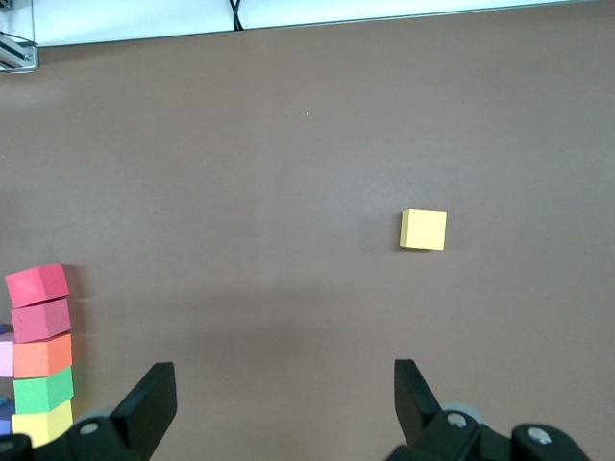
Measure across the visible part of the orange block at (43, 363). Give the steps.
Actual size ≈ 6.3 cm
Edge pixels: (39, 341), (46, 376)
Size in the image = √((46 − 39)² + (376 − 341)²) = 36 px
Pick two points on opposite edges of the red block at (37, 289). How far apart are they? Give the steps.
Actual size ≈ 6.1 cm
Edge pixels: (32, 268), (41, 302)
Size in the image = √((41 − 32)² + (302 − 268)²) = 35 px
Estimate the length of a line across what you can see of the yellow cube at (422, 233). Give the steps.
Actual size ≈ 6.1 cm
Edge pixels: (421, 248), (424, 210)
Size in the image = √((424 − 421)² + (248 − 210)²) = 38 px
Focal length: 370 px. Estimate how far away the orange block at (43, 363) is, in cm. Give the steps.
Distance from the camera = focal length × actual size / size in the image = 370 × 6.3 / 36 = 64.8 cm
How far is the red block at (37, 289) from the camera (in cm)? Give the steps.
Distance from the camera = focal length × actual size / size in the image = 370 × 6.1 / 35 = 64.5 cm
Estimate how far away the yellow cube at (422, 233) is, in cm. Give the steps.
Distance from the camera = focal length × actual size / size in the image = 370 × 6.1 / 38 = 59.4 cm
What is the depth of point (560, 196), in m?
0.648
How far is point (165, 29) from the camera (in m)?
0.690
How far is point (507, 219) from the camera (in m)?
0.654
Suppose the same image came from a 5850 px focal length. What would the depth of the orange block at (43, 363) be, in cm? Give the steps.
Distance from the camera = focal length × actual size / size in the image = 5850 × 6.3 / 36 = 1023.8 cm
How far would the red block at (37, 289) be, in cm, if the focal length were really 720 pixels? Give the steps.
Distance from the camera = focal length × actual size / size in the image = 720 × 6.1 / 35 = 125.5 cm
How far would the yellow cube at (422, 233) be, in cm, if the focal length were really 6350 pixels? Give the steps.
Distance from the camera = focal length × actual size / size in the image = 6350 × 6.1 / 38 = 1019.3 cm
